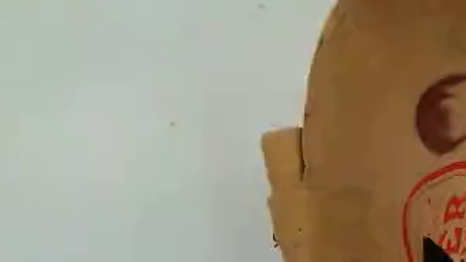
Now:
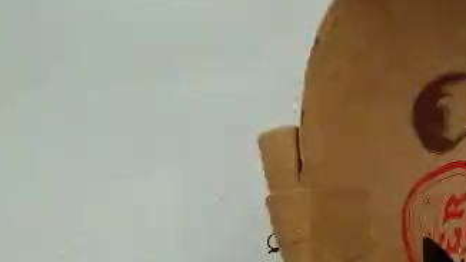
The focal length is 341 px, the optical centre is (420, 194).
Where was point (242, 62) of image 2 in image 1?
out of view
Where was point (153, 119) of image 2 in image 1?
[75, 19]
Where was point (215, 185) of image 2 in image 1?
[160, 107]
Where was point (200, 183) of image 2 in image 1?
[141, 105]
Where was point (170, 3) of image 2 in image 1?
out of view
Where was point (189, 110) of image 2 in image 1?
[119, 6]
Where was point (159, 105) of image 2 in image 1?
out of view
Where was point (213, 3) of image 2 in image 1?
out of view
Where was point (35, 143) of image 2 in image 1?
out of view
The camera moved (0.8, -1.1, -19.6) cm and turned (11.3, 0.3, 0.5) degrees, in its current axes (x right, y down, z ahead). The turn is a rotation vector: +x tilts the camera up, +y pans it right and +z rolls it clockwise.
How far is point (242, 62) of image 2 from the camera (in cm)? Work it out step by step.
In image 1: out of view, so can't triangulate
Estimated depth ≈ 104.1 cm
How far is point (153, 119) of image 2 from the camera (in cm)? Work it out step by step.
In image 1: (75, 19)
Lens distortion: too large to triangulate
Estimated depth ≈ 97.6 cm
